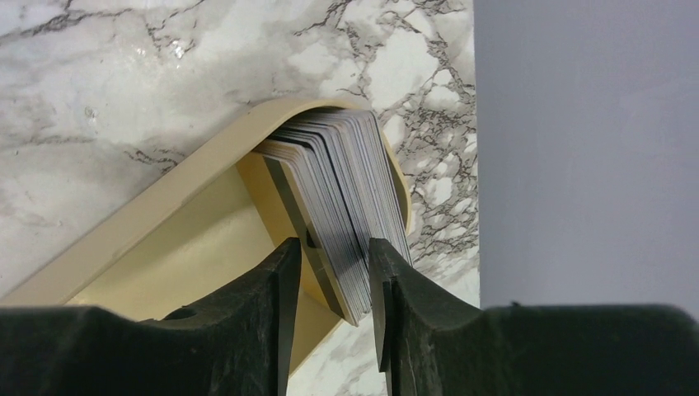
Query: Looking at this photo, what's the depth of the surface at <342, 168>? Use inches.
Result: Roughly 5.3 in from the viewpoint.
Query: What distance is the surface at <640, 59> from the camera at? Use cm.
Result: It's about 21.9 cm away.
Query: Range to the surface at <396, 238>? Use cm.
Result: The depth is 16.0 cm.
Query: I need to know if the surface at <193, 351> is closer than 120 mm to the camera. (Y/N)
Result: Y.
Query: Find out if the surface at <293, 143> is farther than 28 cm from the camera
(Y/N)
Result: N.
